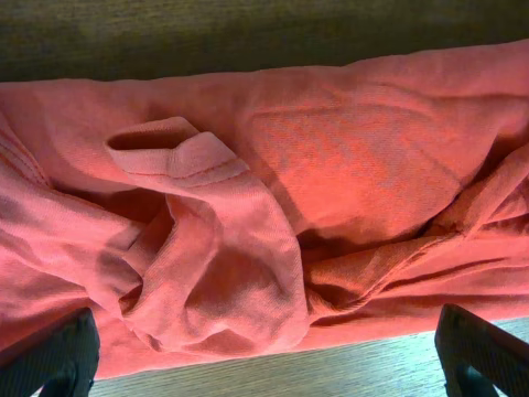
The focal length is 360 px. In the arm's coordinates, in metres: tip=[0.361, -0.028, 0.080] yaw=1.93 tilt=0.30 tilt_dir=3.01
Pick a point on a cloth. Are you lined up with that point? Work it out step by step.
Cloth: at (265, 210)
Spot straight below the gripper: (247, 252)
Error right in the picture ≈ 0.006 m
Error up in the picture ≈ 0.020 m
Picture right, in the arm's axes = (cos(yaw), sin(yaw)) = (cos(1.93), sin(1.93)) = (-0.352, 0.936)
Picture up, in the arm's axes = (-sin(yaw), cos(yaw)) = (-0.936, -0.352)
Move = error right × picture right + error up × picture up = 0.006 × (-0.352, 0.936) + 0.020 × (-0.936, -0.352) = (-0.021, -0.001) m
Goal = tip + move = (0.361, -0.028) + (-0.021, -0.001) = (0.340, -0.029) m
Distance to move = √((-0.021)² + (-0.001)²) = 0.021 m
Lined up (within 0.02 m)? 0.021 ≥ 0.02, so no
